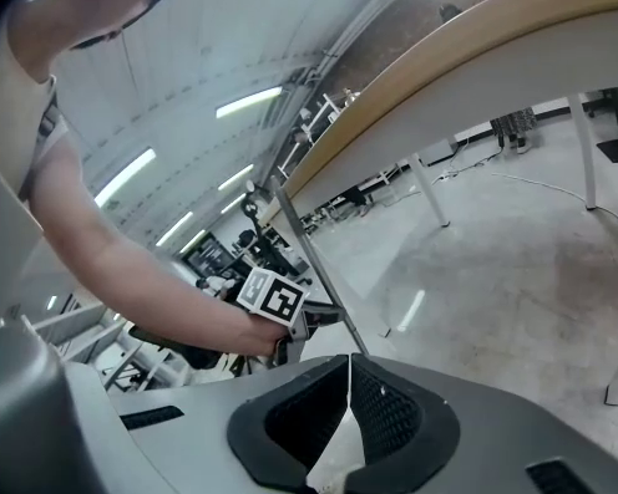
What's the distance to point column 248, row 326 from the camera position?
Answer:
247 millimeters
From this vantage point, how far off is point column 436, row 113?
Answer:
113 millimeters
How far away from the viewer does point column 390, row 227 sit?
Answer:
1651 millimeters
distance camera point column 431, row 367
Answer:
492 millimeters
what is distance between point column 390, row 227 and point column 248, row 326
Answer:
1666 millimeters
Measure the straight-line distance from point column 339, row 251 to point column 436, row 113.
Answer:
1960 millimeters
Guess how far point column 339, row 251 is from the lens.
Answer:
2052 millimeters
